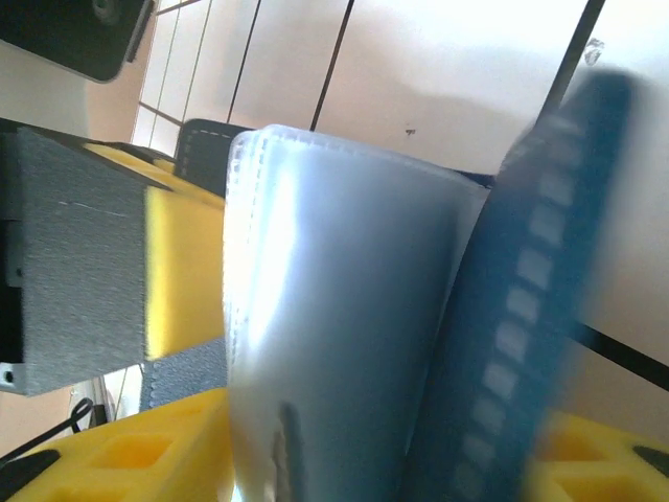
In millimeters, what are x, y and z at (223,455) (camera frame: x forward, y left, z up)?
(80, 22, -39)

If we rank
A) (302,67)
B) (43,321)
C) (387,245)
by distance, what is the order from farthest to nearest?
(302,67) > (43,321) > (387,245)

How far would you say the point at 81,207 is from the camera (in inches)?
3.30

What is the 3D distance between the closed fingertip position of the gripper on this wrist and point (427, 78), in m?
0.098

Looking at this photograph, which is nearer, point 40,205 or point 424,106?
point 40,205

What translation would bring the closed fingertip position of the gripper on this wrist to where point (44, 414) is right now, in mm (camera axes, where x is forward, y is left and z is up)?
(539, 450, -212)

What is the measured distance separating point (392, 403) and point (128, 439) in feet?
0.151

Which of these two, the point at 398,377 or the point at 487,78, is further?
the point at 487,78

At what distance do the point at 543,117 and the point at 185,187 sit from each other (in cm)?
8.3

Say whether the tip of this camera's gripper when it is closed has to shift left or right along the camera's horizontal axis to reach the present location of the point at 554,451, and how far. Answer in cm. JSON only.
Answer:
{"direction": "right", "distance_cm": 3.5}

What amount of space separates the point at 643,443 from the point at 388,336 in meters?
0.042

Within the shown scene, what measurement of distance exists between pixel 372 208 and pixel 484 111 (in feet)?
0.200

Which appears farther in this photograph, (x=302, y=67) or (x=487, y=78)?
(x=302, y=67)

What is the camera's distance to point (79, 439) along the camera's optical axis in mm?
68

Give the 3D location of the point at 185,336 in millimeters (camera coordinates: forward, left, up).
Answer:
(85, 31, -17)

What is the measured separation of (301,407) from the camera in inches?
2.80

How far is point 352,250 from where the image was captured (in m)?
0.068

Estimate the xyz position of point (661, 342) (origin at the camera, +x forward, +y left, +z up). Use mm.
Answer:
(73, -59, -16)

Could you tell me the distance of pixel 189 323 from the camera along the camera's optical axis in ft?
0.281

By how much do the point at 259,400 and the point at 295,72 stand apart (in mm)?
163

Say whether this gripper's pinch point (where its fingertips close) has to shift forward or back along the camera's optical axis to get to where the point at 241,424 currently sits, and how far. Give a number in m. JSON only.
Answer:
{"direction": "back", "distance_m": 0.017}

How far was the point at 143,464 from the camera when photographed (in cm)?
7.0

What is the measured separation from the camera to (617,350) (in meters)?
0.079

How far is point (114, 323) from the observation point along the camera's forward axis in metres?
0.085

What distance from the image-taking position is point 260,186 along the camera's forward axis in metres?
0.069

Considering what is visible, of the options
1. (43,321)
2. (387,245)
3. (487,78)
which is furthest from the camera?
(487,78)

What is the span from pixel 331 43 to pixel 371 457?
15.7cm
